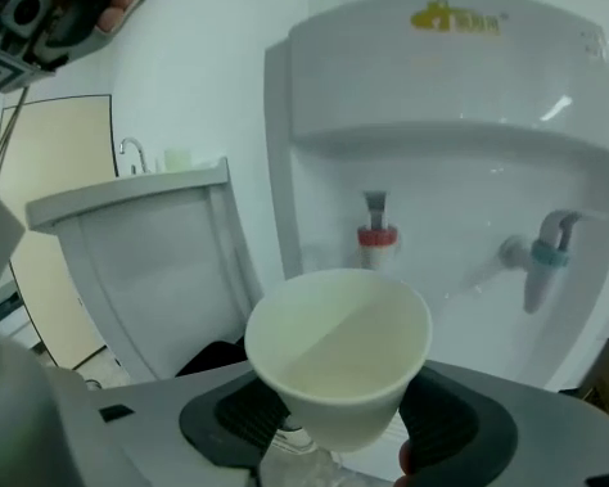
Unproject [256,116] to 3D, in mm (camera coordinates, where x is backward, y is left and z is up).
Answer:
(-595, 170, 419)

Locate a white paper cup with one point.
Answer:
(337,351)

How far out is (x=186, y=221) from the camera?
1.693 feet

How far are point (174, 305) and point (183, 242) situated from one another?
17.2 cm

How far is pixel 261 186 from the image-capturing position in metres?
0.647

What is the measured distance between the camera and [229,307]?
625 millimetres

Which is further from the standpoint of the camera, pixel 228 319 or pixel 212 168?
pixel 228 319

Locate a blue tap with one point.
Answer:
(549, 249)

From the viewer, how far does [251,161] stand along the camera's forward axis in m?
0.611

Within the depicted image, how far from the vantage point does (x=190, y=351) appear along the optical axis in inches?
20.13

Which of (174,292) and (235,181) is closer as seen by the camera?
(174,292)

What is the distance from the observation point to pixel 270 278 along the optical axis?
27.62 inches

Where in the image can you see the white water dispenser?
(442, 102)

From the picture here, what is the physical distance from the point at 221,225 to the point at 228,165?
0.178 metres

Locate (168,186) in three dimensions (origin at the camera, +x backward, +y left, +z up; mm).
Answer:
(-434, 330, 139)

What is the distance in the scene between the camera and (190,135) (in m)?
0.465

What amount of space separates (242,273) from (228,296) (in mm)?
89

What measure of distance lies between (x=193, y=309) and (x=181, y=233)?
21.7 cm

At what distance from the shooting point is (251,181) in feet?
2.033
